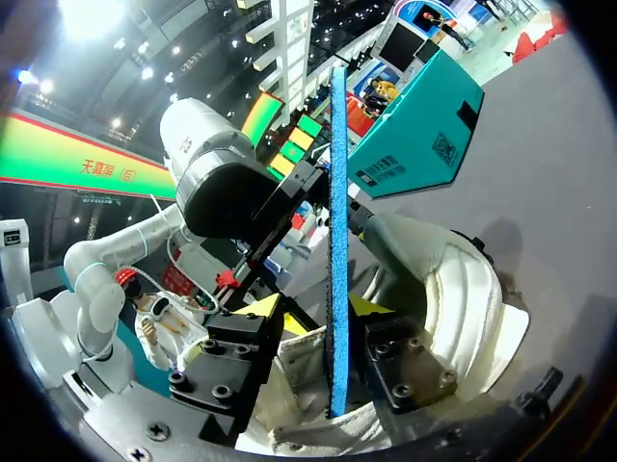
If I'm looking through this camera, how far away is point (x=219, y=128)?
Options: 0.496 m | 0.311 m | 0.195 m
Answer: 0.195 m
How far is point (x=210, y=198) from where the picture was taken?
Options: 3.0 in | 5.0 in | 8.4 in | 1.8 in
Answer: 5.0 in
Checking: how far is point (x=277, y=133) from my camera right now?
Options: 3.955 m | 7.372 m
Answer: 7.372 m
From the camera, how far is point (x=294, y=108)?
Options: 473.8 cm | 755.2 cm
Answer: 755.2 cm
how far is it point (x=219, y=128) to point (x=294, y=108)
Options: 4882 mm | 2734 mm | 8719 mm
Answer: 8719 mm
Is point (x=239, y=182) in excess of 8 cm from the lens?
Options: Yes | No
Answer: Yes
